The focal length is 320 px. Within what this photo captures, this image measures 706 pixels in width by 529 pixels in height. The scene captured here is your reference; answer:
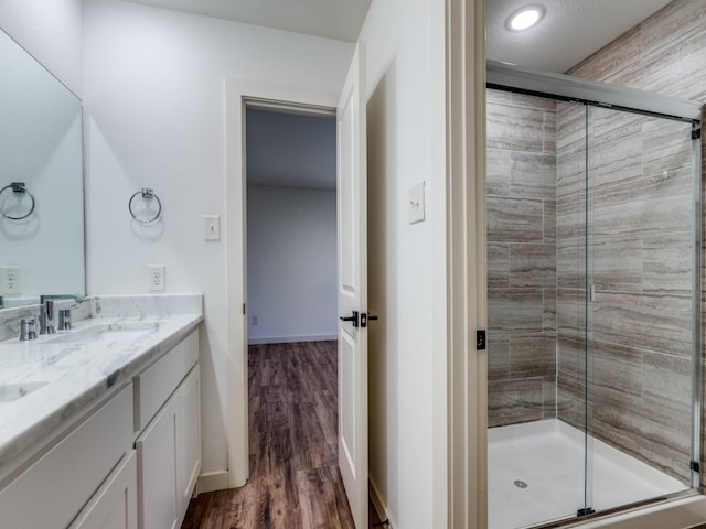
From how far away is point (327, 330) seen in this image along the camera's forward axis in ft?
16.9

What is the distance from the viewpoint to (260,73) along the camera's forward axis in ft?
5.66

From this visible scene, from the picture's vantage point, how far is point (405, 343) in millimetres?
1188

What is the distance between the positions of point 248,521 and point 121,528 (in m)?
0.77

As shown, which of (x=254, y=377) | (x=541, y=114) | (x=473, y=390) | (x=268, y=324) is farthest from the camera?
(x=268, y=324)

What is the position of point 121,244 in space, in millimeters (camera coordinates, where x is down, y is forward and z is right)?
(-100, 1580, -1132)

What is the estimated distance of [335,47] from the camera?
1.83 meters

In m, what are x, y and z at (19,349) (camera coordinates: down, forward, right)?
(0.26, 0.99, -1.02)

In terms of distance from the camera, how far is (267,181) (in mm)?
4684

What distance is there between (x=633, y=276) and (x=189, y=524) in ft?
8.31

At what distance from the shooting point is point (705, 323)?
1.53 metres

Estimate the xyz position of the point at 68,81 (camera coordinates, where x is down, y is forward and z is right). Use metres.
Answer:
(-0.83, 1.45, -1.28)

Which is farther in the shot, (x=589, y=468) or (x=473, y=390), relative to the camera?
(x=589, y=468)

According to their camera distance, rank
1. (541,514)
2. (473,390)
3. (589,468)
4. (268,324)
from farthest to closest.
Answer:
(268,324), (589,468), (541,514), (473,390)

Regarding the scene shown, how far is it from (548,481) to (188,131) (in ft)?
8.74

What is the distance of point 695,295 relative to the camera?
1565 mm

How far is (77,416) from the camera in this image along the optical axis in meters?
0.62

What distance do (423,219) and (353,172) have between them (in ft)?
1.58

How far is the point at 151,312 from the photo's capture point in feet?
5.16

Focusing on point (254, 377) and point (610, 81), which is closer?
point (610, 81)

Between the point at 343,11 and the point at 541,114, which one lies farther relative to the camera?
the point at 541,114

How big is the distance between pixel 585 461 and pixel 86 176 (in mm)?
3021

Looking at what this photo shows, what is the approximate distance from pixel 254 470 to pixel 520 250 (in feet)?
6.77
